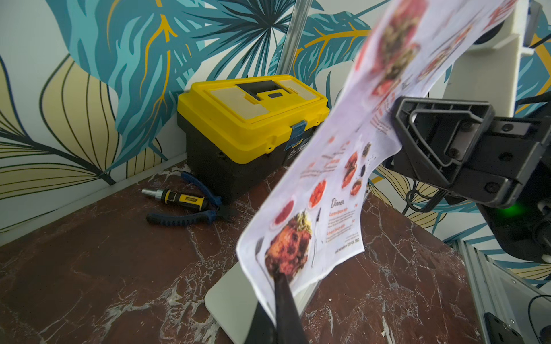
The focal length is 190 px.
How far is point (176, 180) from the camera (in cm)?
40.8
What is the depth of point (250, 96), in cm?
37.9
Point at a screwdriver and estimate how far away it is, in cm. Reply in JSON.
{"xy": [194, 202], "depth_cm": 35.7}
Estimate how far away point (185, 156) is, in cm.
47.8
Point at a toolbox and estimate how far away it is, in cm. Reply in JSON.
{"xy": [249, 121], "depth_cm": 31.5}
